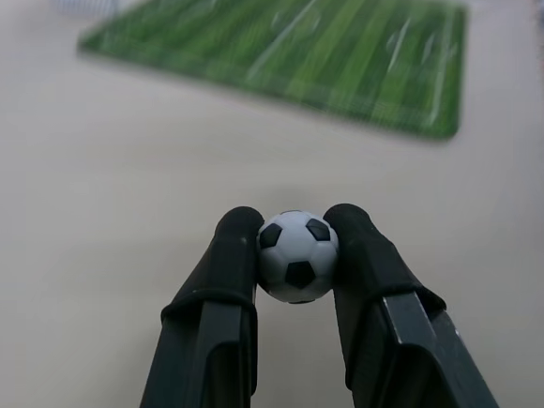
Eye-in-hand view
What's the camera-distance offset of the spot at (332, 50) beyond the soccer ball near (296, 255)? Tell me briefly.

6.8 in farther.

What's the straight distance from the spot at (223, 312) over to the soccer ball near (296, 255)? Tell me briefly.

My estimate is 0.9 in.

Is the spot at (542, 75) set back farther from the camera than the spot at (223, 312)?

yes

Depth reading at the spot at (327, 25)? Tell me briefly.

Close to 11.0 in.

